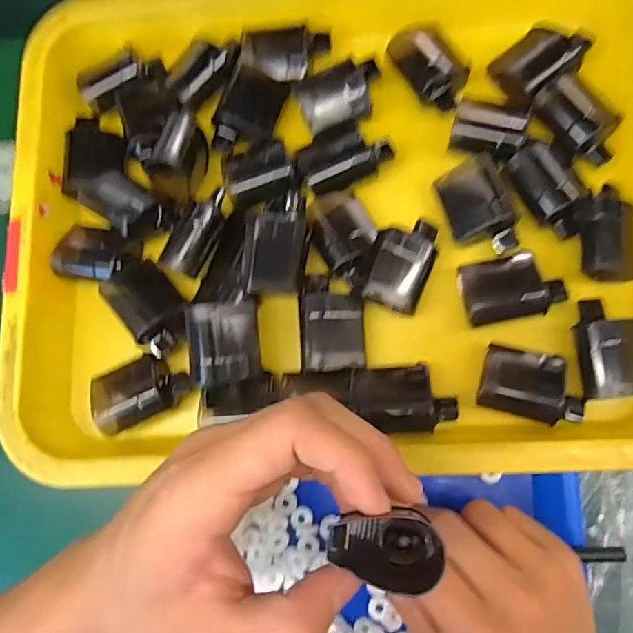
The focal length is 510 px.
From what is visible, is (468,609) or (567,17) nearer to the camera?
(468,609)

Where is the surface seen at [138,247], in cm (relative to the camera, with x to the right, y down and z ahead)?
(-11.1, -4.2, 33.2)

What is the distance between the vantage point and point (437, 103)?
1.031 ft

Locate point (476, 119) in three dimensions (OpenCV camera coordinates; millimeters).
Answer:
(93, -113, 295)

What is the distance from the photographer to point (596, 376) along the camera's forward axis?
0.260 meters

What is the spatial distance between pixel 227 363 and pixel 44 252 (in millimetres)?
141

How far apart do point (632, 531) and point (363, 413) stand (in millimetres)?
173

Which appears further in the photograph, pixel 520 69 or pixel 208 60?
pixel 208 60

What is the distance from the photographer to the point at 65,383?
317mm

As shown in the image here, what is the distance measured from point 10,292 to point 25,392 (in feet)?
0.194

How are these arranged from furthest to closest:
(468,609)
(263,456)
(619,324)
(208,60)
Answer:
(208,60) > (619,324) > (468,609) > (263,456)

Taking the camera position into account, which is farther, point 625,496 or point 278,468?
point 625,496

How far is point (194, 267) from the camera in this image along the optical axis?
30.3 centimetres

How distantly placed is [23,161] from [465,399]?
0.296 m

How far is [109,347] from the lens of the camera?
348 millimetres

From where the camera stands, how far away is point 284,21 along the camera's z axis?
1.105ft

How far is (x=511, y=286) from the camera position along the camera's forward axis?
27.2 cm

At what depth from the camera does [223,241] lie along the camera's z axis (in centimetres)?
31.2

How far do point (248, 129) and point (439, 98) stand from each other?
0.118m

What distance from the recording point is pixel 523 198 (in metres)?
0.288

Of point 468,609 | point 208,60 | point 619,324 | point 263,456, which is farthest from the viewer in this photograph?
point 208,60

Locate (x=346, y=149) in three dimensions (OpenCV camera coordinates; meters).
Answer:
(0.019, -0.101, 0.315)

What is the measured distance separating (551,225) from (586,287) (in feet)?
0.132
